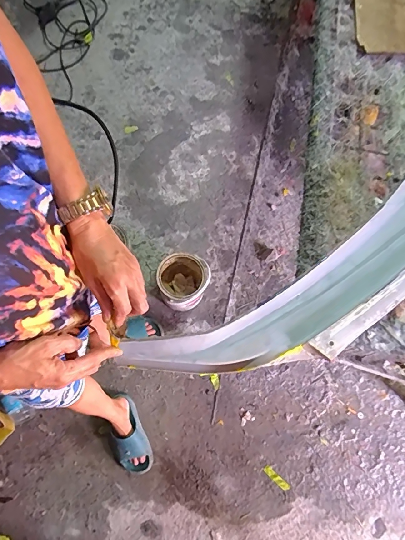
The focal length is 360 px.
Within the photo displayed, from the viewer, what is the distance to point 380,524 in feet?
3.75

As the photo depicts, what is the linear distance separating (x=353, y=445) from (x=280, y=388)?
307mm

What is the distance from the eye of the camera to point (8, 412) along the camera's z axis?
1137mm

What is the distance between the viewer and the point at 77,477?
44.69 inches

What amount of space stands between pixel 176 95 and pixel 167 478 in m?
1.56

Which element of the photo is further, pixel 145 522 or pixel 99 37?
pixel 99 37

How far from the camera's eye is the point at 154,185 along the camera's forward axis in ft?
4.90

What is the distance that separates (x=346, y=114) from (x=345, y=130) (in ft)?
0.12

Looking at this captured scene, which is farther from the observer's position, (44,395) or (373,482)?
(373,482)

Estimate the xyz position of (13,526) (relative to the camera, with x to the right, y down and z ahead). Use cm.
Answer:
(-63.5, 86.0, 107.4)

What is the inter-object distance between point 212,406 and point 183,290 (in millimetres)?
434

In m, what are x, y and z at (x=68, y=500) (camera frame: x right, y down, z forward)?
(-0.454, 0.783, 1.110)

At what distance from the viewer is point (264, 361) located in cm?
49.5

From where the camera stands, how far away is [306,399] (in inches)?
49.64

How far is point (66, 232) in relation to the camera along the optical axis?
424 millimetres

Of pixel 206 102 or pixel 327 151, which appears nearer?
pixel 327 151

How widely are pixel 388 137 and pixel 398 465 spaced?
1101mm

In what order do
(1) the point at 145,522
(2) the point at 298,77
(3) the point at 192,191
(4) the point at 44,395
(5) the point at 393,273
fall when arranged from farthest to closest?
(2) the point at 298,77
(3) the point at 192,191
(1) the point at 145,522
(4) the point at 44,395
(5) the point at 393,273

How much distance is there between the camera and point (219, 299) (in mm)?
1355

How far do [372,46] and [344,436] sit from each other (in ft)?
3.69

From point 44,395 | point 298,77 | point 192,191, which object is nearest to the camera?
point 44,395

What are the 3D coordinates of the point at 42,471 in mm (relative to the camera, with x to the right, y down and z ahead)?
(-553, 700, 1135)

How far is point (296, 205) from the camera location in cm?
148.8
